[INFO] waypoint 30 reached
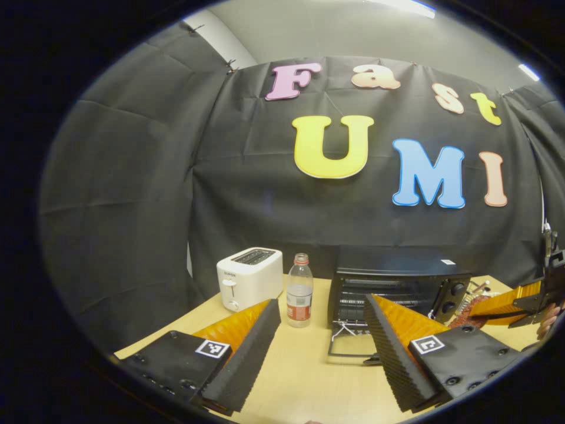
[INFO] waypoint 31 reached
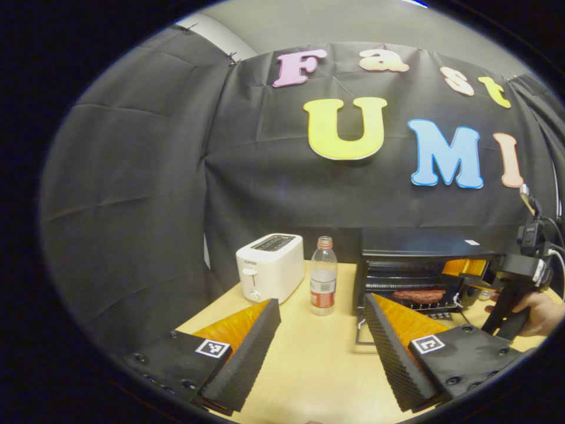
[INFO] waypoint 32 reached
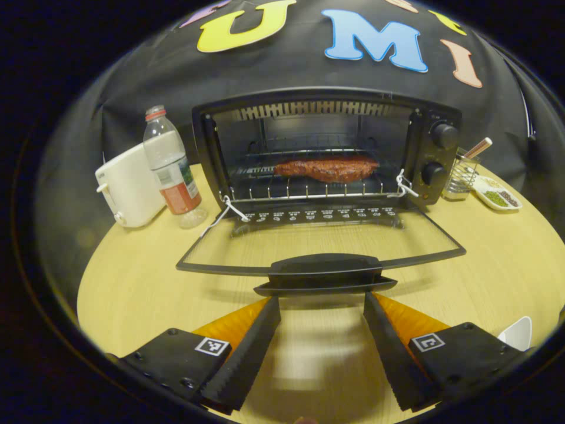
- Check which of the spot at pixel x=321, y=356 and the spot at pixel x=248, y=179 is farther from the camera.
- The spot at pixel x=248, y=179
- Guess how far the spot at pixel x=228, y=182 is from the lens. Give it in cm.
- 27.6 centimeters
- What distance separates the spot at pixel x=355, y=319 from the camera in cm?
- 14.8 centimeters
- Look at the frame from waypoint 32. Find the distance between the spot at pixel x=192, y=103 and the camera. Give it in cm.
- 46.3 centimeters
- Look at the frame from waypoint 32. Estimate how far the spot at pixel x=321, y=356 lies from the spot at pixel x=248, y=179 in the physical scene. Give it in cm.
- 30.9 centimeters
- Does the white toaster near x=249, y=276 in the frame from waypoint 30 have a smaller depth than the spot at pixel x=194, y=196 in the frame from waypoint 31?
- Yep
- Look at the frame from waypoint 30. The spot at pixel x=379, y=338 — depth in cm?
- 7.7 centimeters
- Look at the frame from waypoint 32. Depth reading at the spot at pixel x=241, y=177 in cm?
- 31.6 centimeters
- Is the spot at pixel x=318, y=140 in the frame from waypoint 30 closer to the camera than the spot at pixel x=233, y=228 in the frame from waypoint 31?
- Yep
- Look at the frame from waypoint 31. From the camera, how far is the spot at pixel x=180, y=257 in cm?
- 72.1 centimeters
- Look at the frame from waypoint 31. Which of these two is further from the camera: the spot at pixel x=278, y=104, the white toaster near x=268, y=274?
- The spot at pixel x=278, y=104
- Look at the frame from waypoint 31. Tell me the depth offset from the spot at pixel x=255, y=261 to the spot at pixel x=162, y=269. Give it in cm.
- 19.0 centimeters
